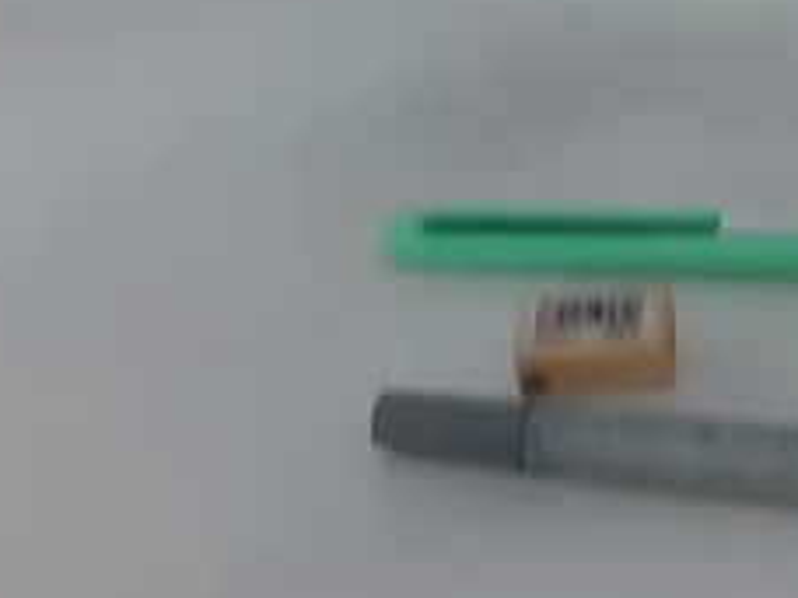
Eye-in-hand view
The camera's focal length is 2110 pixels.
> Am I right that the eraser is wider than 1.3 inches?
no
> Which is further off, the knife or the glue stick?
knife
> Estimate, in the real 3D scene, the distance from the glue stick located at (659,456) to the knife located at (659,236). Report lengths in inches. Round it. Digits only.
3
